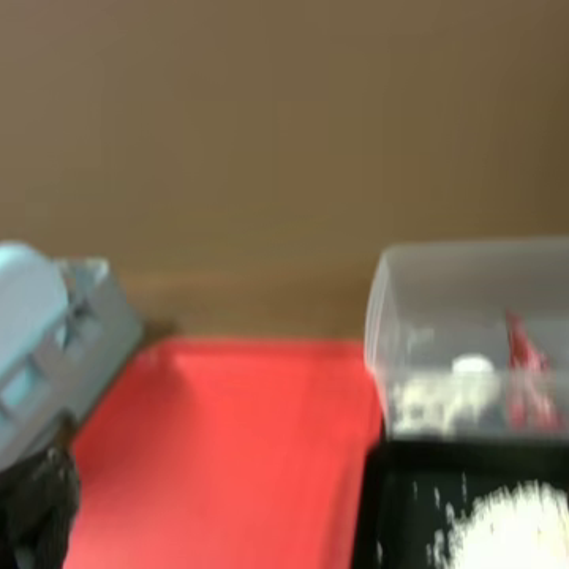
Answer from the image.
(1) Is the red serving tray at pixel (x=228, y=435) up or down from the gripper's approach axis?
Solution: down
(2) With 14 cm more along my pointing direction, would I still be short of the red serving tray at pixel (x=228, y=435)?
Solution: yes
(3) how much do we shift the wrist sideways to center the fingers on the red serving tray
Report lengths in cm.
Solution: left 9.5 cm
